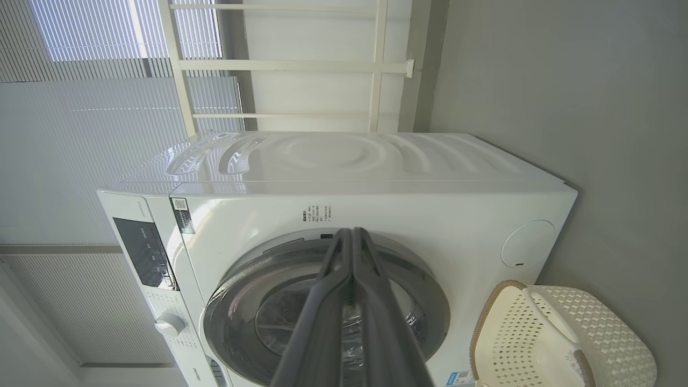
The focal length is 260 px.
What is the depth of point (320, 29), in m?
0.89
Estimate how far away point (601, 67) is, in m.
0.38
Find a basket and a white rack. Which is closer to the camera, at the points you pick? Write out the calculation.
Basket: pixel (529, 348), depth ≈ 52.5 cm
White rack: pixel (376, 67), depth ≈ 90.1 cm
Comparison: 52.5 < 90.1
Answer: basket
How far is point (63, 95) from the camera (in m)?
0.94
